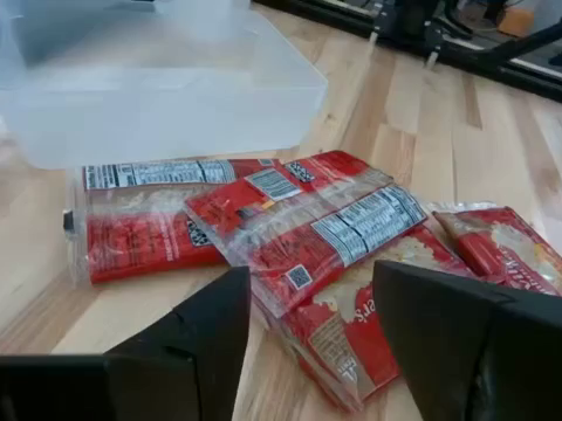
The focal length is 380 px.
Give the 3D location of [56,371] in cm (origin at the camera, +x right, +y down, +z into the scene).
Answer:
(-2.2, 1.5, 3.6)

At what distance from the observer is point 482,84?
640 millimetres

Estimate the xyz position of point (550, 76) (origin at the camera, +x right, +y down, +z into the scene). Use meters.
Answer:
(0.468, -0.233, 0.660)

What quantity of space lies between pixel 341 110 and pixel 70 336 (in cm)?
36.9

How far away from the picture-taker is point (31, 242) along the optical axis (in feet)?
0.884

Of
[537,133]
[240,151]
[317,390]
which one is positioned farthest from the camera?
[537,133]

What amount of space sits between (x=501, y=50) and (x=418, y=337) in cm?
71.6

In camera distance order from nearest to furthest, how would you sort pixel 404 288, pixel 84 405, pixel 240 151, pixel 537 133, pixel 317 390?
pixel 84 405
pixel 404 288
pixel 317 390
pixel 240 151
pixel 537 133

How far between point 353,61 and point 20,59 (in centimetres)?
43.7

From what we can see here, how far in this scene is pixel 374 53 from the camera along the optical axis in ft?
2.080

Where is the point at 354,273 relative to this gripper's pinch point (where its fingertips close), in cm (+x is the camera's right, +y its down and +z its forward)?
(4.3, 2.4, 15.8)

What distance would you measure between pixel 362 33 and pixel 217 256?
559 millimetres

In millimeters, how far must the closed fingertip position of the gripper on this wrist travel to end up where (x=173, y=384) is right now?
61

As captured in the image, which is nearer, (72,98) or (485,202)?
(72,98)

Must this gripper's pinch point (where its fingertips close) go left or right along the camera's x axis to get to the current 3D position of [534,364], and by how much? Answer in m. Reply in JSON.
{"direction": "right", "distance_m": 0.023}

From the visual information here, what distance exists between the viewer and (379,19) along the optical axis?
2.102 ft

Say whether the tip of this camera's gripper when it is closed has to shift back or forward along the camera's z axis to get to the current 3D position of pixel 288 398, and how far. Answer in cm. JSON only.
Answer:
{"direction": "forward", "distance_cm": 11.1}

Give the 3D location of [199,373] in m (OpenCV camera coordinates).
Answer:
(-0.014, 0.027, 0.063)

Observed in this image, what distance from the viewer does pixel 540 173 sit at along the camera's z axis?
463mm

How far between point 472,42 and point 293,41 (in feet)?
1.058

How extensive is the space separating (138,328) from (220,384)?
192mm

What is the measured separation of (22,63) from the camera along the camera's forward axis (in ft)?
1.260

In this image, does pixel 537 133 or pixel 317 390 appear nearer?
pixel 317 390

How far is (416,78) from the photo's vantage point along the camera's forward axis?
592 millimetres

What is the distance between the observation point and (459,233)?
32.2 cm

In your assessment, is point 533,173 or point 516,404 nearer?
point 516,404

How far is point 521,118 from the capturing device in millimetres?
572
